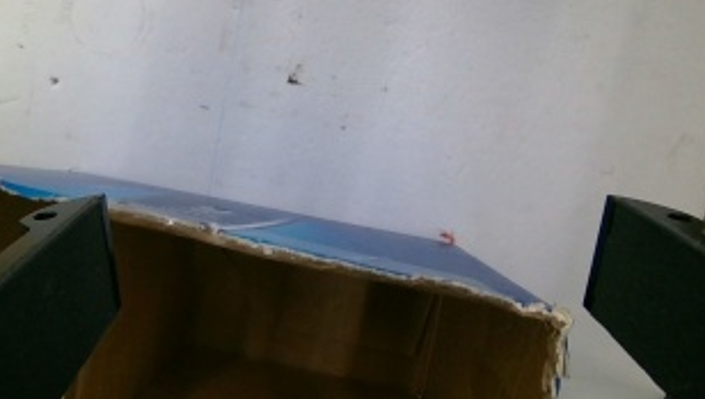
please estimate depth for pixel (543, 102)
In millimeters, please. That's 310 mm.
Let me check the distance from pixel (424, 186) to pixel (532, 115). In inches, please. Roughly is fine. Just about 3 in.
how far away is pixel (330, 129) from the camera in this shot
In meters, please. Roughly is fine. I'd estimate 0.31 m.
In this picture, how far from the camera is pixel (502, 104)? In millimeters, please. Roughly 309 mm.
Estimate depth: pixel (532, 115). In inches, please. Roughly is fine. Depth: 12 in.
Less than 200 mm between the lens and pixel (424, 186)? No
